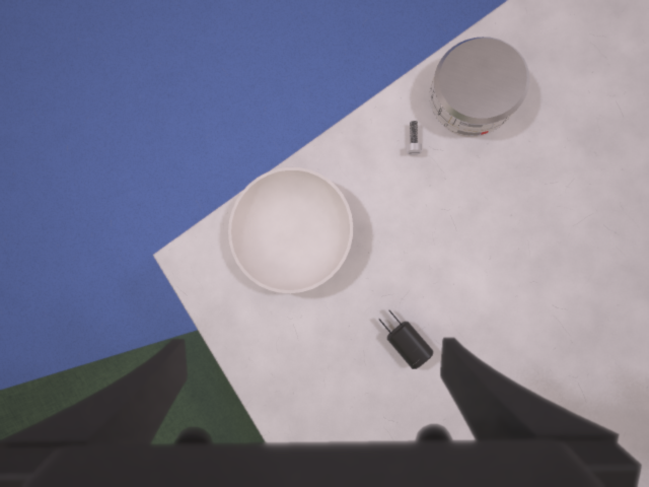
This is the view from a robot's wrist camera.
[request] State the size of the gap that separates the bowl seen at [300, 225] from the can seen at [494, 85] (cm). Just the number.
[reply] 12.3
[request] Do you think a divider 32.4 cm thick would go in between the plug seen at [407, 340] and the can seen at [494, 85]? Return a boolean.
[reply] false
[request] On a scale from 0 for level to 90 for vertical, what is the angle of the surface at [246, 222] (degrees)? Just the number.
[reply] 45
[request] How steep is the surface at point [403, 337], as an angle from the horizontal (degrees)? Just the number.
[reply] 1
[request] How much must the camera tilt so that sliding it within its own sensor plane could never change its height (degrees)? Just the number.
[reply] 9
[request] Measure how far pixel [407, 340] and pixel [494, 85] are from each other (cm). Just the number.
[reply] 24.5
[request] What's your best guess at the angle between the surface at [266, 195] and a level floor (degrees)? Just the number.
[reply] 43
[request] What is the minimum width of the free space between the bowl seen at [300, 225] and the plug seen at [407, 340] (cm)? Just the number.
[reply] 6.1
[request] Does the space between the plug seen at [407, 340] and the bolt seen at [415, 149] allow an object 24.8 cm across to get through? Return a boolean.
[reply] false
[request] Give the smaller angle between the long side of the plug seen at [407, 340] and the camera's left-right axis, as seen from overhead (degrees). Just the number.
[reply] 50
